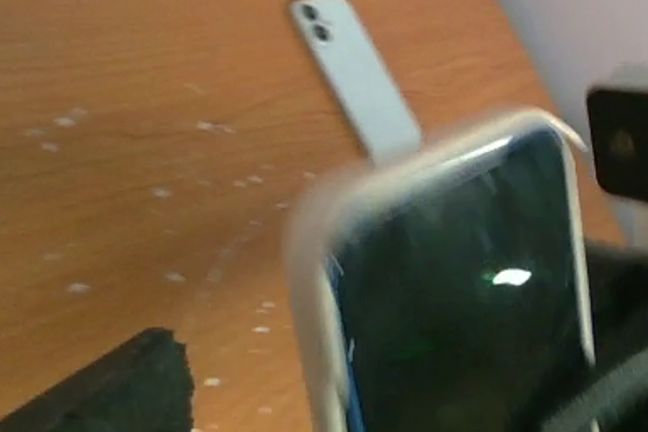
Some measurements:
Measured only along the gripper's pointing direction, how far away from the fingertips is the phone near x=439, y=277? Answer in millimetres. -> 32 mm
how far left-right is the phone near x=439, y=277 relative to the hand
Answer in millimetres. -> 2 mm to the right
